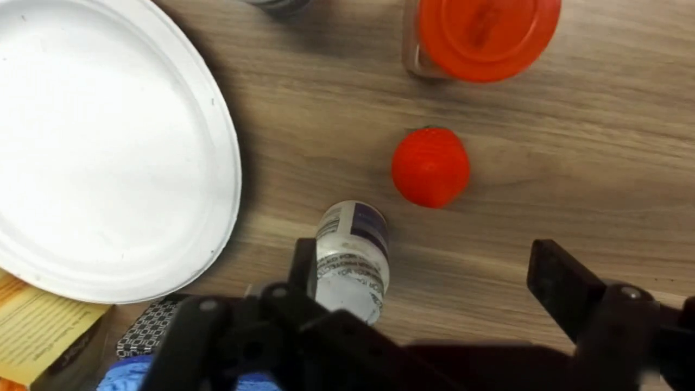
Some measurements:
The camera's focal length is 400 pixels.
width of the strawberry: 0.042 meters
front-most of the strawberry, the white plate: the strawberry
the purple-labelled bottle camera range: 0.194 meters
